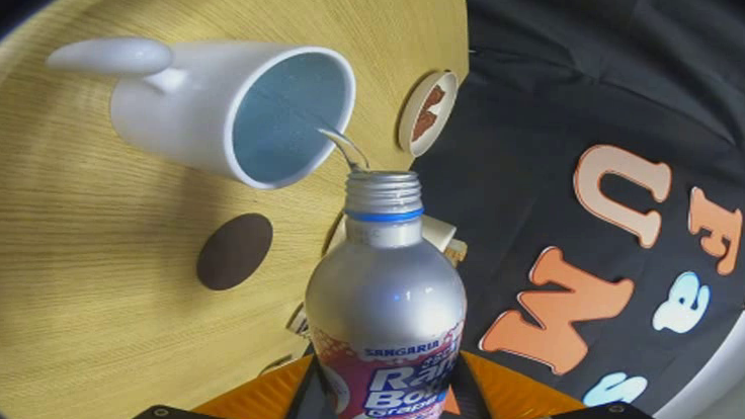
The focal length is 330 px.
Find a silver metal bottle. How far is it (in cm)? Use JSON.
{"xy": [386, 290], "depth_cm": 10.6}
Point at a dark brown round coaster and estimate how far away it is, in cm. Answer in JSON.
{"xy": [233, 252], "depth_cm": 30.7}
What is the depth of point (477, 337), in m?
0.734
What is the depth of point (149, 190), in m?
0.184
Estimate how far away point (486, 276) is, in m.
0.749
